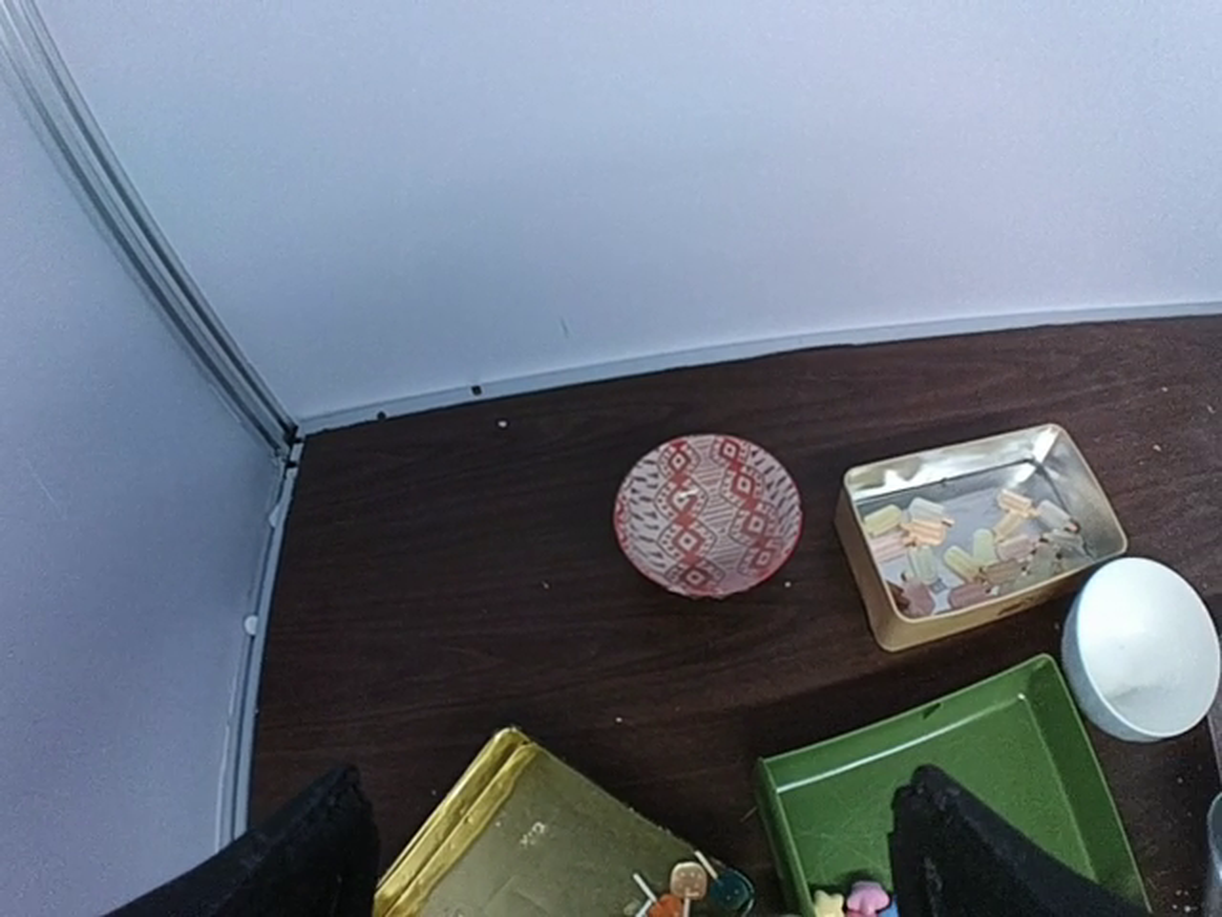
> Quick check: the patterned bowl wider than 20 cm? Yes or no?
no
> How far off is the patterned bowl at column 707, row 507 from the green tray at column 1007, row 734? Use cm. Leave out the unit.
25.9
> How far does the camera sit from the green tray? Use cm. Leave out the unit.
33.7
